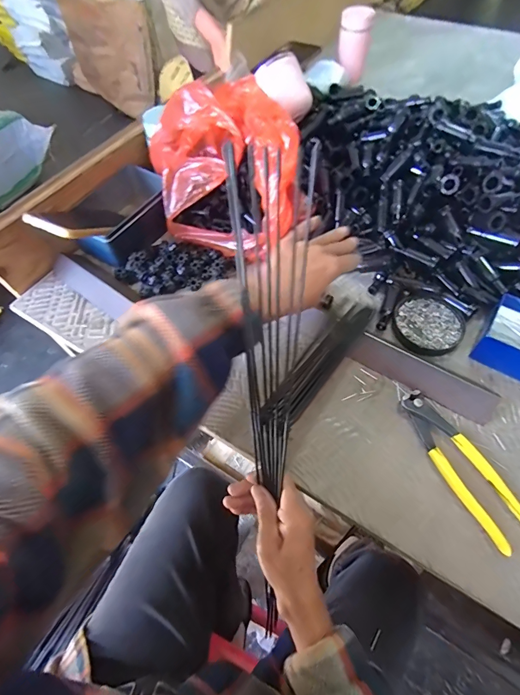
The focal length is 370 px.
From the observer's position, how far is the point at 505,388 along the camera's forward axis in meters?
0.42

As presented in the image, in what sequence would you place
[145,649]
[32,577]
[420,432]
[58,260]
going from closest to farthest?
[32,577], [420,432], [145,649], [58,260]

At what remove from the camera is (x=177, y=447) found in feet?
1.04

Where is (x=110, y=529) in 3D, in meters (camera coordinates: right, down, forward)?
(-0.122, 0.149, 0.298)

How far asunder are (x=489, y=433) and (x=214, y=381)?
0.30m

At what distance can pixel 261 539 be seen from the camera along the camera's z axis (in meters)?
0.34

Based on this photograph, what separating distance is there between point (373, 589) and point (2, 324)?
1710 mm

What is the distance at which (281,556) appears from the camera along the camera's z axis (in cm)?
32.9

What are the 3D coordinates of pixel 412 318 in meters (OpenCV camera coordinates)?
(0.197, -0.037, 0.471)

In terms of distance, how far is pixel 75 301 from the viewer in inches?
20.40

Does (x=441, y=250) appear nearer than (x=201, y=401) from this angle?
No

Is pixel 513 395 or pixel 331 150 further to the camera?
pixel 331 150

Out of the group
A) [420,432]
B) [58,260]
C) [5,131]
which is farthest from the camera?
[5,131]

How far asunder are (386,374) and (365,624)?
309 millimetres

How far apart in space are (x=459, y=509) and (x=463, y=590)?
0.07m

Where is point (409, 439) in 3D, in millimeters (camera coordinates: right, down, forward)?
(160, 99, 389)

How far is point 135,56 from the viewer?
2141 millimetres

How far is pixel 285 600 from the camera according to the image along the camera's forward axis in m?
0.33

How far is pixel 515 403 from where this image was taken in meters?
0.41

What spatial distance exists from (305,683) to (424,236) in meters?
0.52

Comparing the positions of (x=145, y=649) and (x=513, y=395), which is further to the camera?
(x=145, y=649)

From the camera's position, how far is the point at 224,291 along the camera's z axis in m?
0.33

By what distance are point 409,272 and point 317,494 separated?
0.34 metres
